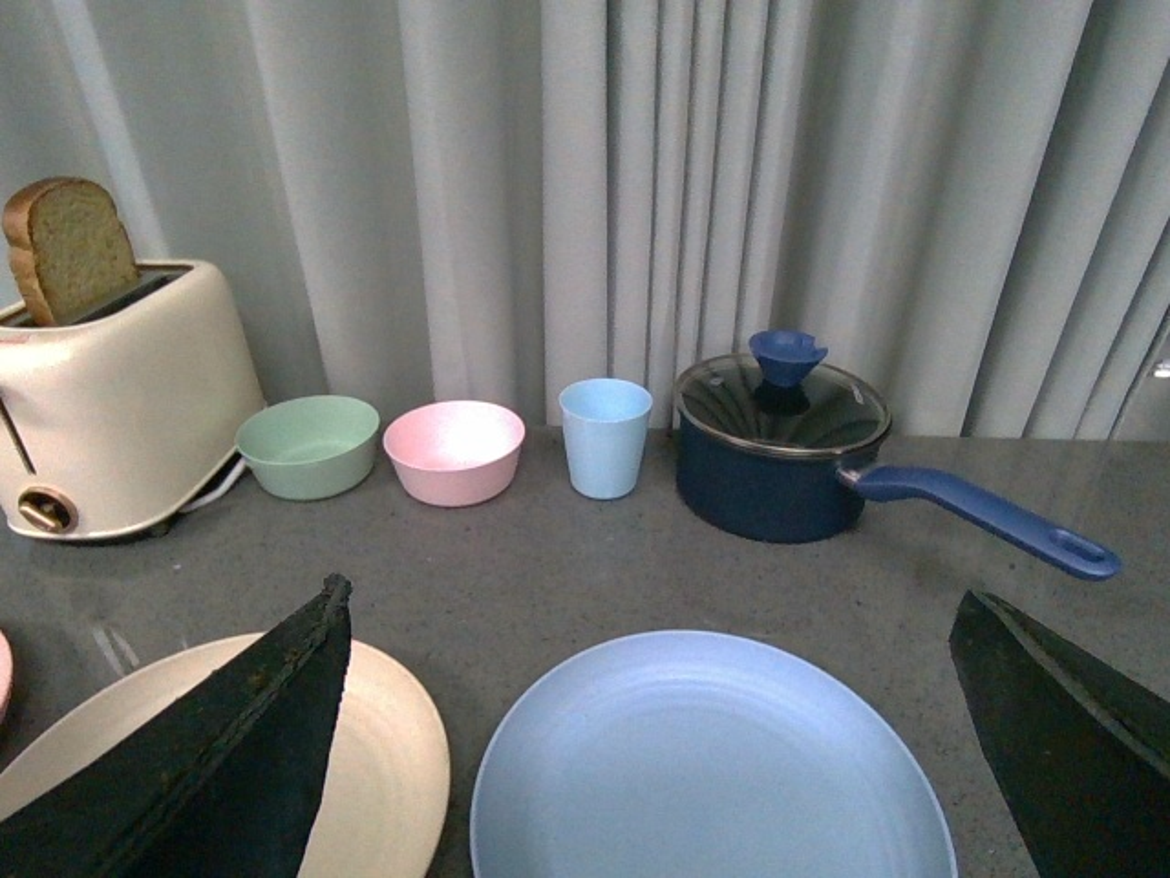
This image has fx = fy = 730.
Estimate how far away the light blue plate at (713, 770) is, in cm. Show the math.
Physical size ≈ 21.5 cm
Edges: (485, 753), (911, 753)
Size in the image = 911 − 485 = 426 px
Distance from the camera = focal length × physical size ÷ size in the image = 730 × 21.5 ÷ 426 = 36.8 cm
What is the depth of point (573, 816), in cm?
36.0
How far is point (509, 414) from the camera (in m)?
0.645
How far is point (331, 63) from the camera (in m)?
0.571
